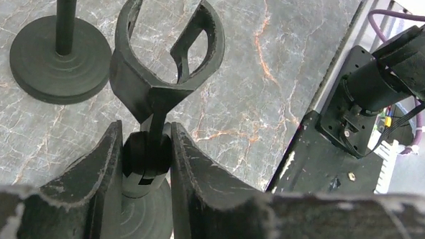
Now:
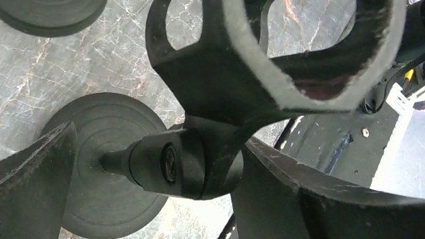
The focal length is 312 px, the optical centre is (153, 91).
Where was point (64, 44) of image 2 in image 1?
[76, 110]
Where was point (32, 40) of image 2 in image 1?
[50, 107]
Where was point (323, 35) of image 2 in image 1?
[300, 92]
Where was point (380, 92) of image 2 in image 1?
[361, 139]
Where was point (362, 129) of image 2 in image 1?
[348, 174]
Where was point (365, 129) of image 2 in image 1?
[351, 174]
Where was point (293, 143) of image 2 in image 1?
[283, 188]
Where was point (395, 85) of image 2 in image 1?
[375, 132]
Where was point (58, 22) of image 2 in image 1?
[71, 92]
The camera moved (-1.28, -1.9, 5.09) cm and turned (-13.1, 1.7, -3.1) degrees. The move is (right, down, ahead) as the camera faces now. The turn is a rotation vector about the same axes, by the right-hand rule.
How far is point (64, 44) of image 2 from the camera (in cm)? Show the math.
Match in image 1: (76, 110)
Lens distortion: small
Corrected for the turn = (76, 110) rotated by (13.1, -1.7, 3.1) degrees = (66, 33)
Shift in y = 33 − 44 = -11 px
Pixels from centre = 33 − 91 = -58 px
Depth = (focal length × move down − pixels from centre × move ahead) ÷ shift = (312 × (-1.9) − (-58) × 5.09) ÷ (-11) = (-592.8 − (-295.22)) ÷ (-11) = -297.58 ÷ (-11) = 27.1 cm
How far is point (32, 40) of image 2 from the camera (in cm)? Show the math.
Match in image 1: (50, 107)
Lens distortion: small
Corrected for the turn = (50, 107) rotated by (13.1, -1.7, 3.1) degrees = (39, 29)
Shift in y = 29 − 40 = -11 px
Pixels from centre = 29 − 91 = -62 px
Depth = (focal length × move down − pixels from centre × move ahead) ÷ shift = (312 × (-1.9) − (-62) × 5.09) ÷ (-11) = (-592.8 − (-315.58)) ÷ (-11) = -277.22 ÷ (-11) = 25.2 cm
